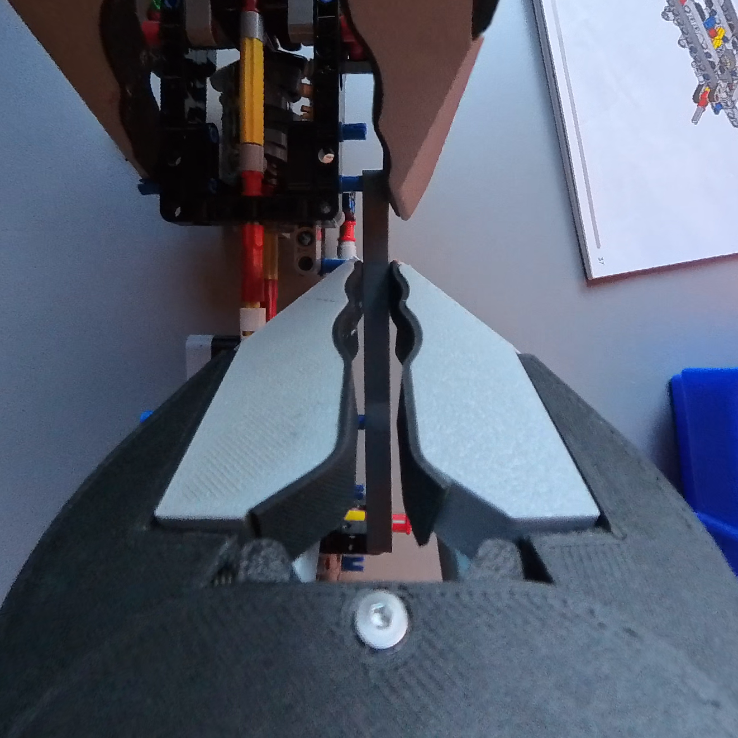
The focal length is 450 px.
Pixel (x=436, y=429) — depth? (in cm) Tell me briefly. 8.0 centimetres or so.
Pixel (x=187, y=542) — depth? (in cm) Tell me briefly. 6.5 centimetres or so.
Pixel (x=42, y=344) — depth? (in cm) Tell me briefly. 17.4 centimetres or so.
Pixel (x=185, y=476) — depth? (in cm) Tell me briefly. 7.3 centimetres or so.
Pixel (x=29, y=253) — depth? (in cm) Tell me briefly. 17.0 centimetres or so.
